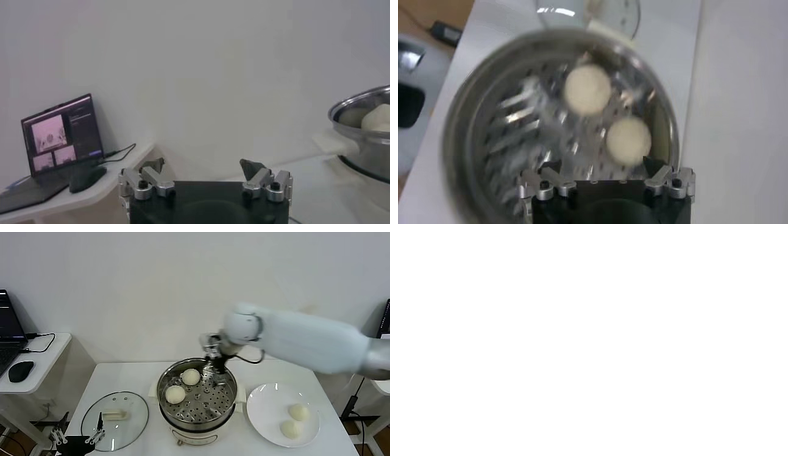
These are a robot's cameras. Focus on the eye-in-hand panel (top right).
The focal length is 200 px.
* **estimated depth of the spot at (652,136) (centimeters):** 33
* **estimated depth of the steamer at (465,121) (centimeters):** 25
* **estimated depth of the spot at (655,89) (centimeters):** 31
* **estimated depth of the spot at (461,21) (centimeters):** 93
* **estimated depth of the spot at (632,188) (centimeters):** 16
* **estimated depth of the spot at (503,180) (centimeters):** 28
